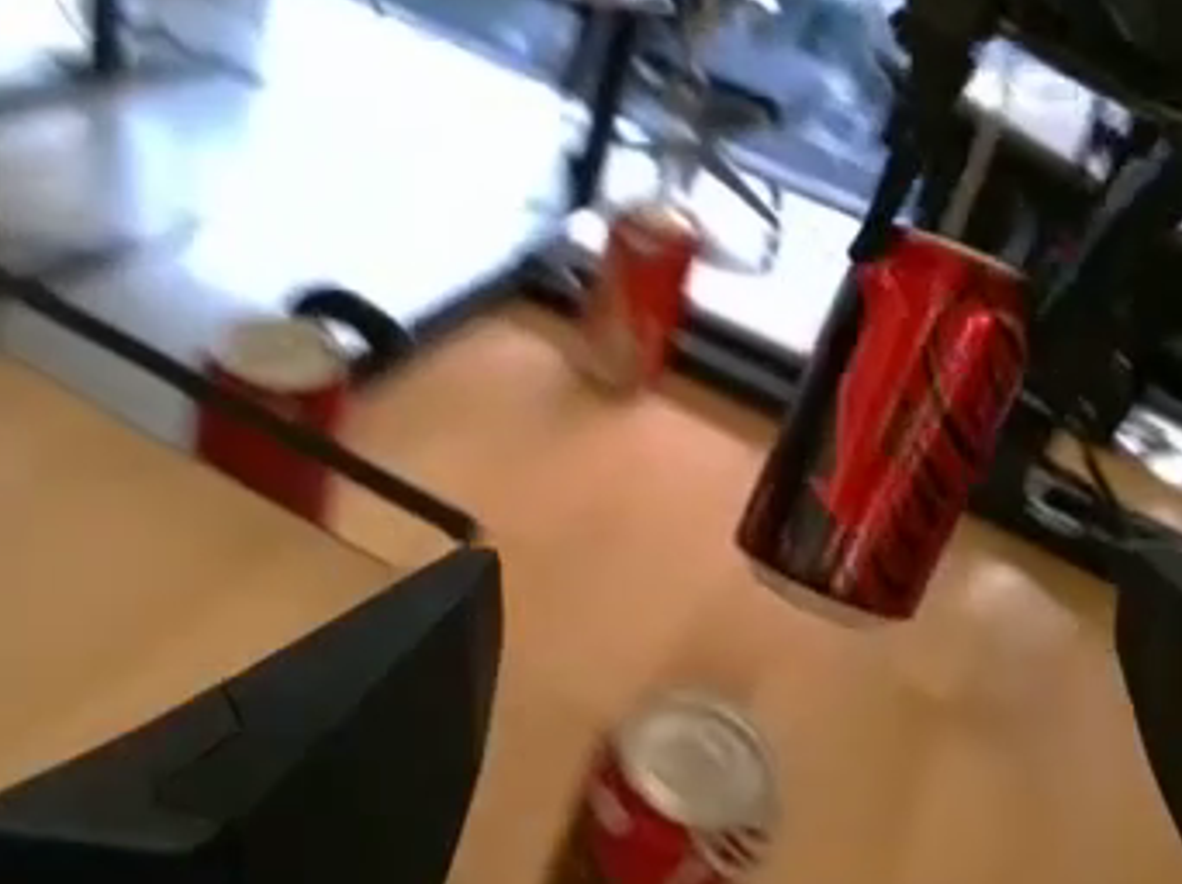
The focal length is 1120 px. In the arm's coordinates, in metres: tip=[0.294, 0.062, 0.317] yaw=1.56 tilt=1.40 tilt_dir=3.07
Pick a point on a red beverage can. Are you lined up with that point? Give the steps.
Red beverage can: at (281, 357)
Spot straight below the gripper: below the picture
Gap right in the picture ≈ -0.131 m
Gap up in the picture ≈ 0.329 m
Picture right, in the arm's axes = (cos(yaw), sin(yaw)) = (cos(1.56), sin(1.56)) = (0.011, 1.000)
Picture up, in the arm's axes = (-sin(yaw), cos(yaw)) = (-1.000, 0.011)
Move = gap right × picture right + gap up × picture up = -0.131 × (0.011, 1.000) + 0.329 × (-1.000, 0.011) = (-0.330, -0.127) m
Goal = tip + move = (0.294, 0.062) + (-0.330, -0.127) = (-0.036, -0.065) m
Distance to move = √((-0.330)² + (-0.127)²) = 0.354 m
Lined up (within 0.02 m)? 0.354 ≥ 0.02, so no
